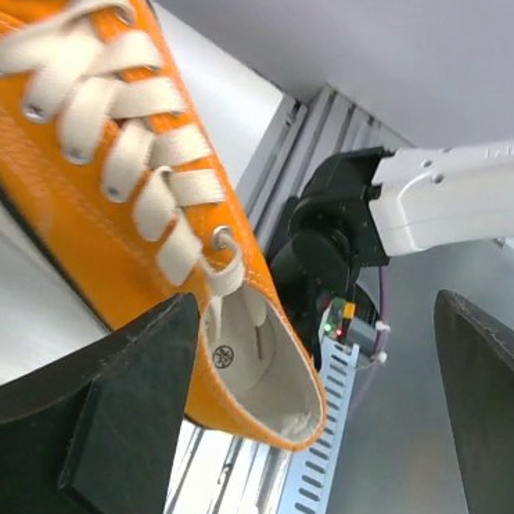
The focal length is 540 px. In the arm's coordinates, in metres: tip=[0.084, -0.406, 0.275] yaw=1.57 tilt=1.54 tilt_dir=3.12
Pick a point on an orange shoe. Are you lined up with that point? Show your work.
Orange shoe: at (43, 97)
Where the gripper would land, going straight down: (201, 400)
Gap right in the picture ≈ -0.084 m
Gap up in the picture ≈ 0.055 m
Picture right, in the arm's axes = (cos(yaw), sin(yaw)) = (cos(1.57), sin(1.57)) = (0.001, 1.000)
Picture up, in the arm's axes = (-sin(yaw), cos(yaw)) = (-1.000, 0.001)
Move = gap right × picture right + gap up × picture up = -0.084 × (0.001, 1.000) + 0.055 × (-1.000, 0.001) = (-0.055, -0.084) m
Goal = tip + move = (0.084, -0.406) + (-0.055, -0.084) = (0.029, -0.490) m
Length of the move = √((-0.055)² + (-0.084)²) = 0.100 m
Lined up (within 0.02 m)? 0.100 ≥ 0.02, so no
